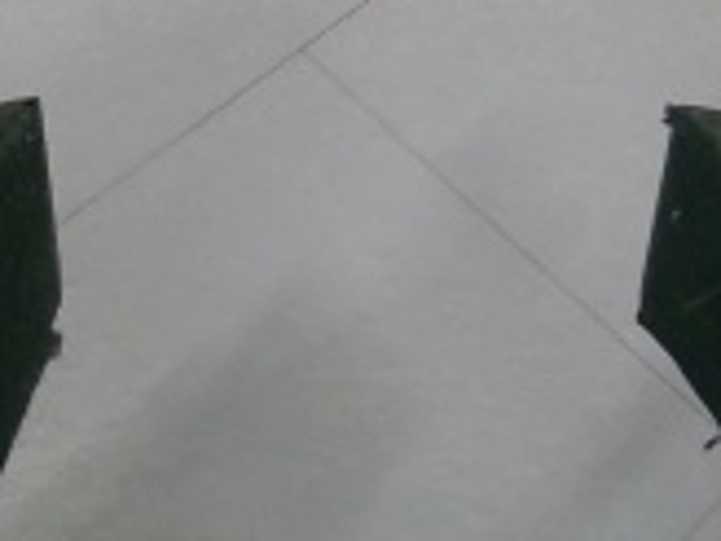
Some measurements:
Prompt: Distance of the spot at [569, 10] from the lens?
Response: around 164 millimeters

Prompt: Range to the spot at [683, 2]?
Response: around 166 millimeters

Prompt: Which sits closer to the camera, the spot at [112, 525] or the spot at [138, 164], in this frame?
Response: the spot at [112, 525]

Prompt: In three-dimensional space, how far apart are the spot at [112, 525] and the spot at [138, 164]?
Response: around 56 millimeters

Prompt: Tell me the distance between the camera and the spot at [516, 530].
Response: around 128 millimeters

Prompt: Depth order question: does the spot at [701, 2] come after the spot at [314, 534] going away from the camera?
Response: yes

